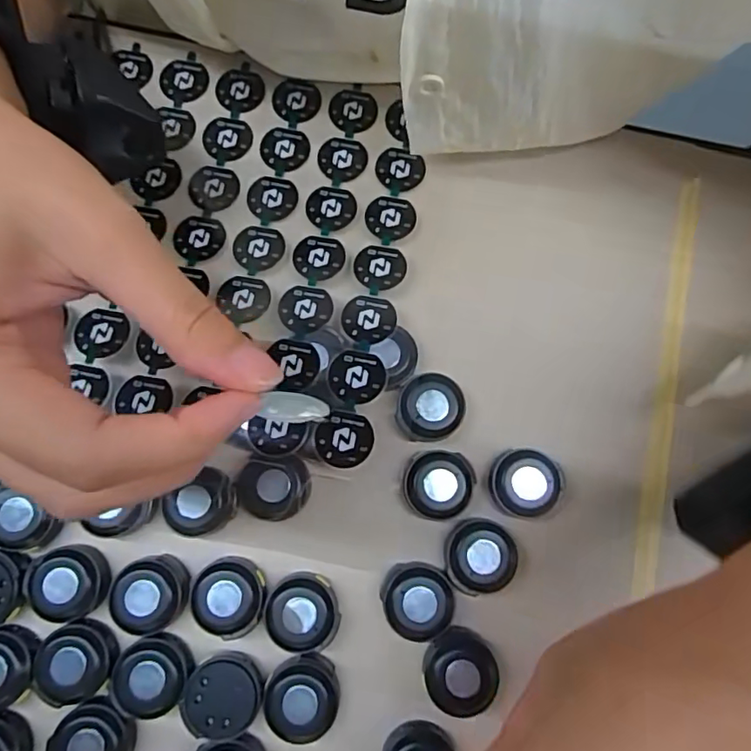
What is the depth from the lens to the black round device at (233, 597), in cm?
22.3
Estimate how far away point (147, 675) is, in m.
0.213
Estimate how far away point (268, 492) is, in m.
0.225
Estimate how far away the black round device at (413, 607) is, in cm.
22.4
